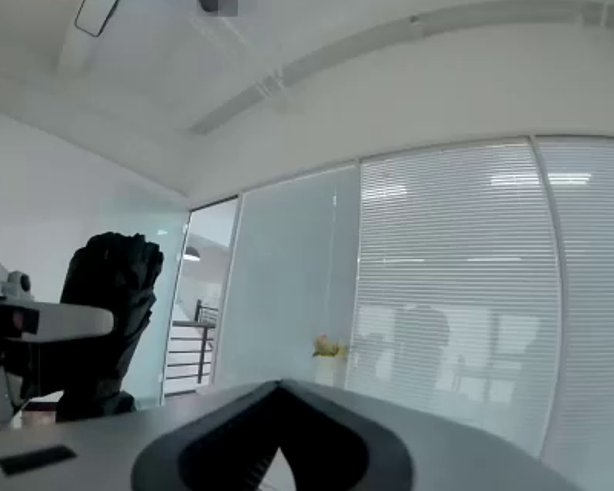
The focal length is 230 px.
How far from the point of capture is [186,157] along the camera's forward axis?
2736 millimetres

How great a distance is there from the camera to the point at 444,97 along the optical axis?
1368 millimetres

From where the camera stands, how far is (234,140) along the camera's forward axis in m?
2.442

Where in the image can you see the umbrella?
(112,283)

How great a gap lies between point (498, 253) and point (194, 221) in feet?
9.039

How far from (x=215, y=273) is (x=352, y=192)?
61.11 inches

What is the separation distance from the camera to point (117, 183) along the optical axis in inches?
79.98

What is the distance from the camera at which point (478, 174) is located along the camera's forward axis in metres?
1.176

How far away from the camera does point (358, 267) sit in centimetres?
138.3

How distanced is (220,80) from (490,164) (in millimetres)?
2458

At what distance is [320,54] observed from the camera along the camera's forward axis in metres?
1.908

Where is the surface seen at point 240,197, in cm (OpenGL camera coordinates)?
(-62.1, 45.9, -211.4)

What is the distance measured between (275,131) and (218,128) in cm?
110.2

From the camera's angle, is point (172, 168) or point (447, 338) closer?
point (447, 338)

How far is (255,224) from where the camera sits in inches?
75.56

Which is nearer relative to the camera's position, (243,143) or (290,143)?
(290,143)

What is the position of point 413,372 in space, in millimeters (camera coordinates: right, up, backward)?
(567, -652, -1054)

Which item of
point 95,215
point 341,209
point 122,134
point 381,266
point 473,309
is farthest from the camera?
point 122,134
